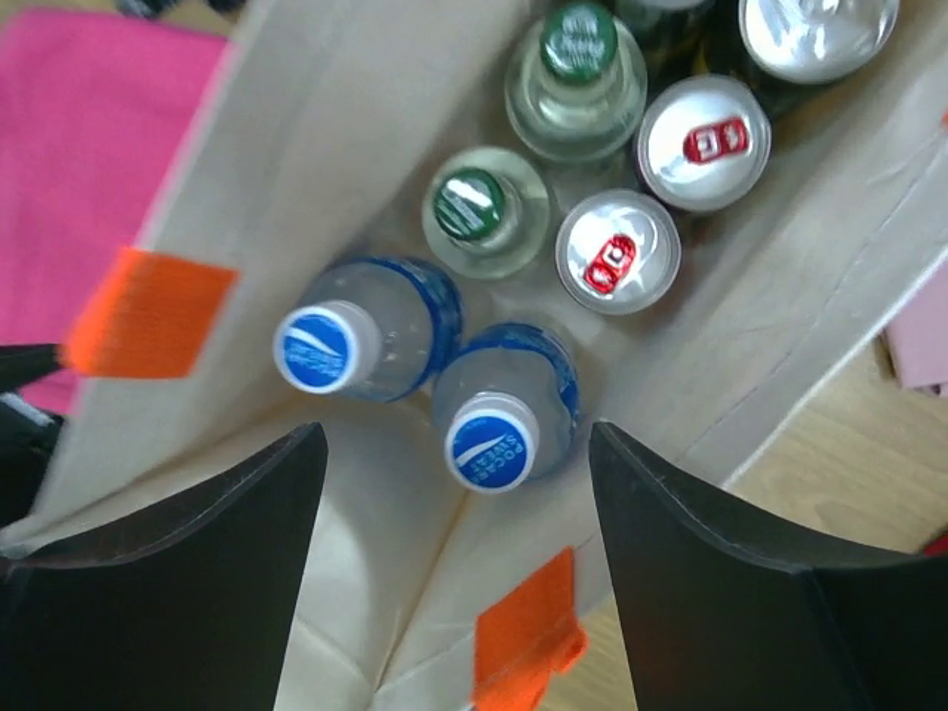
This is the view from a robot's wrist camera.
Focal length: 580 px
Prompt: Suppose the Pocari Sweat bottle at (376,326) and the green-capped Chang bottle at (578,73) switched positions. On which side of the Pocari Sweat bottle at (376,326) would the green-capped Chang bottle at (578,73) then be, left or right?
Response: Left

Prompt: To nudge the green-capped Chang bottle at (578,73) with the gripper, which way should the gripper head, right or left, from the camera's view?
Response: Right

